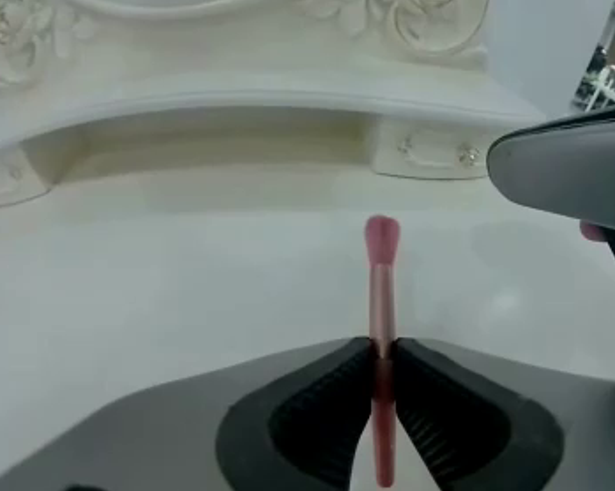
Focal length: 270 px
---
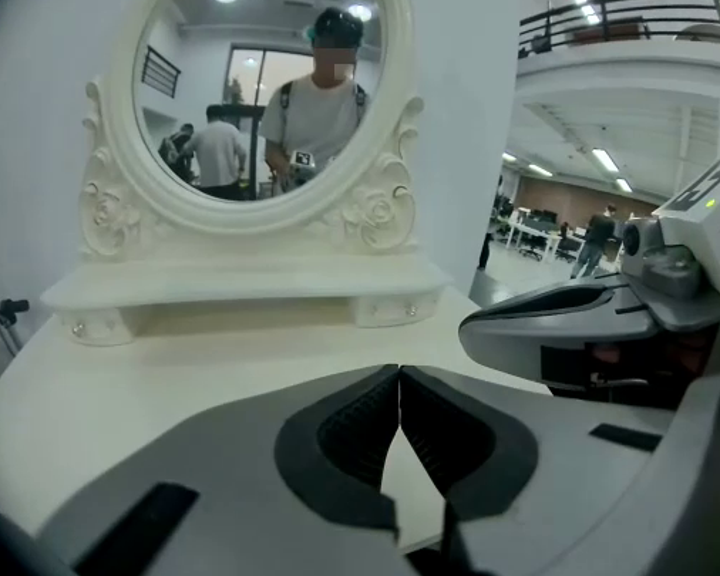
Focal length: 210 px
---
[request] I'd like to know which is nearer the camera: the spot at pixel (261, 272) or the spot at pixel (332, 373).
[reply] spot at pixel (332, 373)
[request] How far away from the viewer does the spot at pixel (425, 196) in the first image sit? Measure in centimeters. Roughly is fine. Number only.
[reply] 25
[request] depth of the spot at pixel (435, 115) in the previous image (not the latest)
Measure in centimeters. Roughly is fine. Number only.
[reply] 19
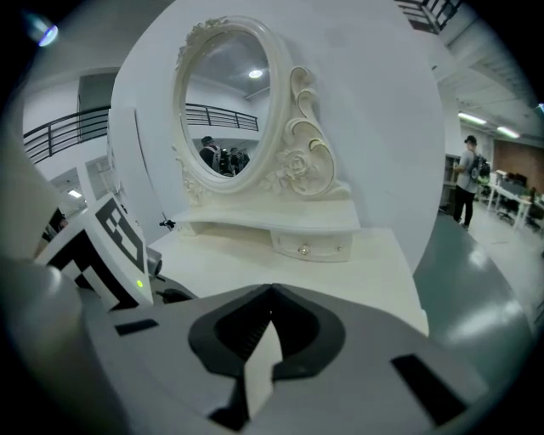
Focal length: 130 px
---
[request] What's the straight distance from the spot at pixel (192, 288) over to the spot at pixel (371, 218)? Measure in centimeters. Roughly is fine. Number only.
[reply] 48
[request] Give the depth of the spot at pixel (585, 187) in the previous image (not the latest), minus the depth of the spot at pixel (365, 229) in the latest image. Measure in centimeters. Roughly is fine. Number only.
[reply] 237
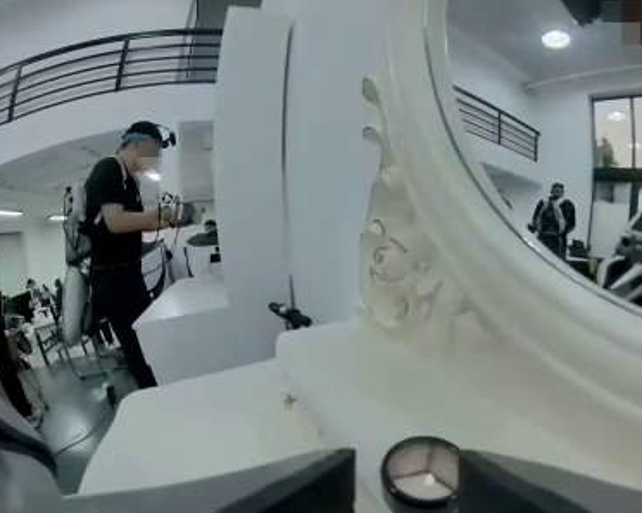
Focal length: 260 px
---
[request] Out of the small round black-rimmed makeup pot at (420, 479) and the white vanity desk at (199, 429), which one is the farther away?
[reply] white vanity desk
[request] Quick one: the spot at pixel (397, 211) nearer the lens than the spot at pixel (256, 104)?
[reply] Yes.
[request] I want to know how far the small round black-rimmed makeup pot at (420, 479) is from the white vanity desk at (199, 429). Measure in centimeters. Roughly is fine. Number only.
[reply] 32
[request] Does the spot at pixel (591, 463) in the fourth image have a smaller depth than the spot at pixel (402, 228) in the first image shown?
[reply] Yes.
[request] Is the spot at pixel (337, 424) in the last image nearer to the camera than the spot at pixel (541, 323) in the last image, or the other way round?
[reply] spot at pixel (541, 323) in the last image
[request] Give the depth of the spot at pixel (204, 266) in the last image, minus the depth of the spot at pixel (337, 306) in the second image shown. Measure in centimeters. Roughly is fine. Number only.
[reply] 191
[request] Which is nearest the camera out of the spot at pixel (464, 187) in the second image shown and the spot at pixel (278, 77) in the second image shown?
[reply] spot at pixel (278, 77) in the second image shown
